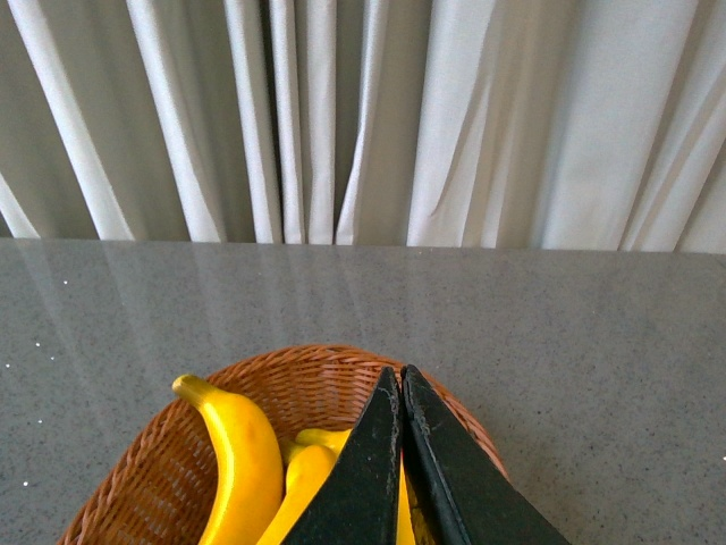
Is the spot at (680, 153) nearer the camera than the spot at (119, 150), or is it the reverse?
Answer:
the spot at (680, 153)
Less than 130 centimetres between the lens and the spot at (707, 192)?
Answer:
yes
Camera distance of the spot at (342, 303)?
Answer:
roughly 52.6 centimetres
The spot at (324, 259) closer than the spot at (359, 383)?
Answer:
no
